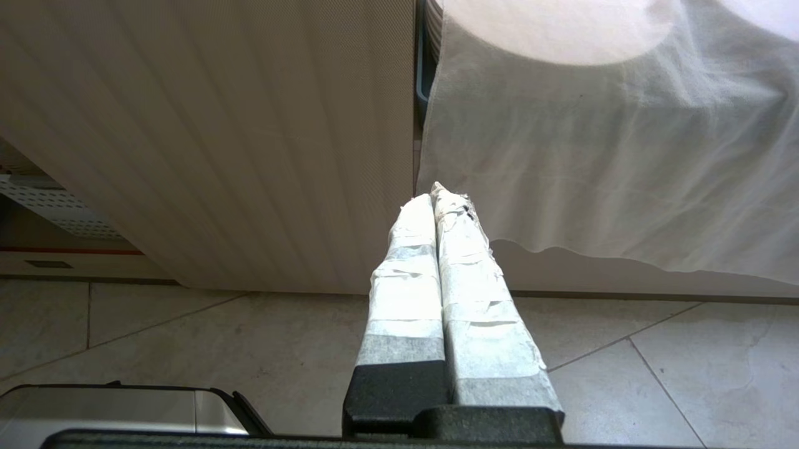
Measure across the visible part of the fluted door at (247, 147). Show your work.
Physical size ≈ 40.4 cm
Edge pixels: (15, 147), (411, 147)
Size in the image = 411 − 15 = 396 px
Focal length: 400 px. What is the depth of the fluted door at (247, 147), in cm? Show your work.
Depth = focal length × physical size / size in the image = 400 × 40.4 / 396 = 40.8 cm
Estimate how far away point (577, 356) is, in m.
0.672
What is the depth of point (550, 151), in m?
0.395
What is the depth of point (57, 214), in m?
0.653
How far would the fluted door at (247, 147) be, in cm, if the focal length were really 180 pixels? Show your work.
Depth = focal length × physical size / size in the image = 180 × 40.4 / 396 = 18.4 cm
